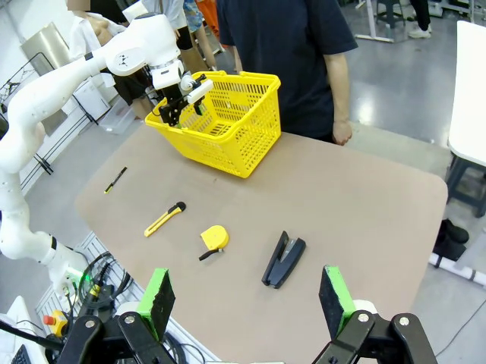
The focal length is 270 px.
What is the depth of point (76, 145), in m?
3.606
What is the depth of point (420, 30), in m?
2.505
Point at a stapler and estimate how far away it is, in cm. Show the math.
Position in the image: (289, 249)
Edge pixels: (272, 256), (294, 267)
Size in the image = sqrt((294 - 272)^2 + (267 - 256)^2) = 25 px
Physical size: about 5.0 cm
Distance from the camera = focal length * physical size / size in the image = 270 * 5.0 / 25 = 54.0 cm
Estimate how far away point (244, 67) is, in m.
0.896
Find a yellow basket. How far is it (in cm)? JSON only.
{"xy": [237, 130], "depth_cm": 59.5}
